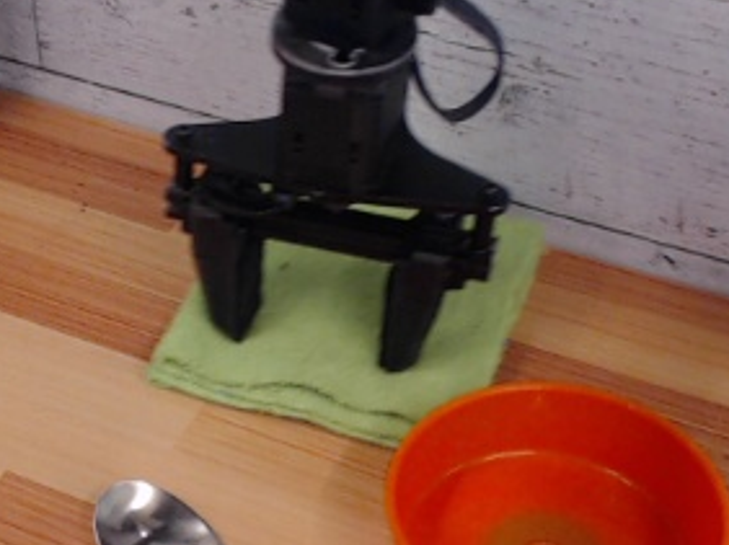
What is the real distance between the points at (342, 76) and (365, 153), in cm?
3.1
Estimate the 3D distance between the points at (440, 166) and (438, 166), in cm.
0.1
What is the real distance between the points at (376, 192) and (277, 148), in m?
0.035
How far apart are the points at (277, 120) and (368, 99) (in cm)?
5.3
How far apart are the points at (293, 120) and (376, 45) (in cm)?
3.6
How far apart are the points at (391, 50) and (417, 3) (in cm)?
1.5
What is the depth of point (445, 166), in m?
0.459
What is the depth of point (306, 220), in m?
0.470
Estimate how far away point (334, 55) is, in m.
0.418
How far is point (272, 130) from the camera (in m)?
0.471
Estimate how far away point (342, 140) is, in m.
0.439
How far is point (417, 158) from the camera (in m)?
0.462
